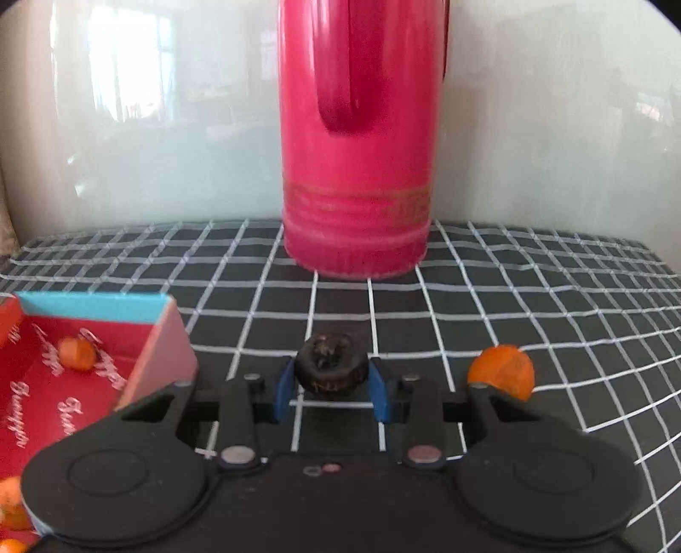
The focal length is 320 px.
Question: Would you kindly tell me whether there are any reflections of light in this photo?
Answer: Yes, the pale wall shows a bright reflection that looks like a window.

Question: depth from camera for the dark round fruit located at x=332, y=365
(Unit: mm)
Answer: 132 millimetres

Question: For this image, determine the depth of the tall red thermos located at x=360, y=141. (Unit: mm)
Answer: 209 millimetres

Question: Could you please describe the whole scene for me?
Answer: A black gripper with blue pads is holding a dark, round object above a black surface with a white grid pattern. A tall pinkish-red container with a handle stands at the back against a pale, shiny wall. Small orange fruits can be seen on the surface and in an open red box.

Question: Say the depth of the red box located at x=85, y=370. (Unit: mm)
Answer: 168 millimetres

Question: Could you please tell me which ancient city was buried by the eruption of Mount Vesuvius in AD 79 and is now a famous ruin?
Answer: Pompeii

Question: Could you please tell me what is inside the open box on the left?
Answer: Small orange fruits

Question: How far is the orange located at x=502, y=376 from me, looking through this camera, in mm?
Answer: 147 millimetres

